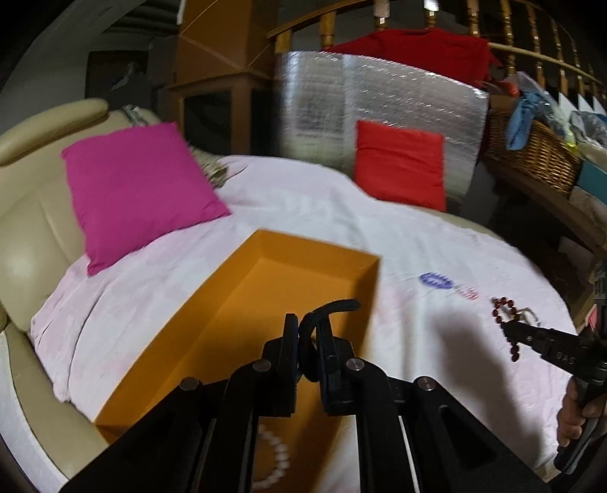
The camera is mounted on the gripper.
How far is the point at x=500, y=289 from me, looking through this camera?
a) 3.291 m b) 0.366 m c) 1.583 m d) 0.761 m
b) 0.366 m
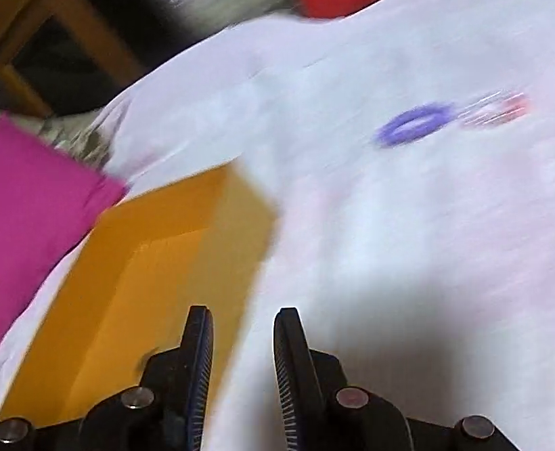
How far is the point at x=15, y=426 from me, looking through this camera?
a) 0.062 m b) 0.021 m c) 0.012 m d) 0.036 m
a) 0.062 m
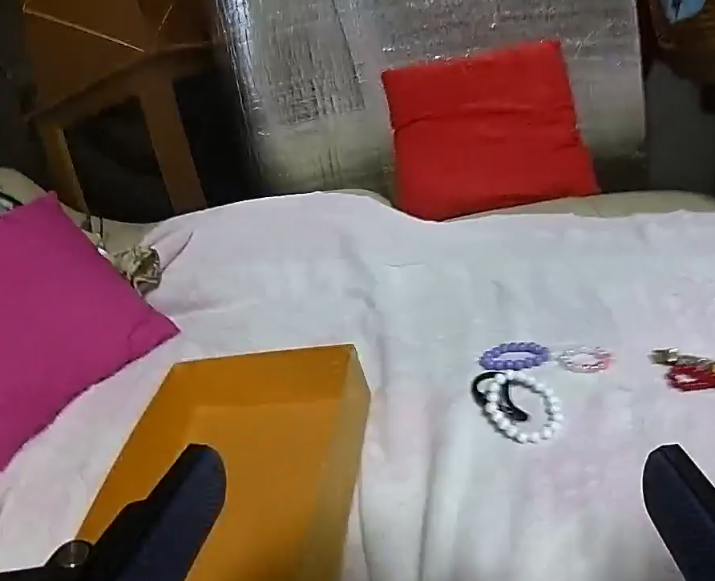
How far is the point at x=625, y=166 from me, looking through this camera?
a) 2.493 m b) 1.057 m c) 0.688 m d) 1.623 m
b) 1.057 m
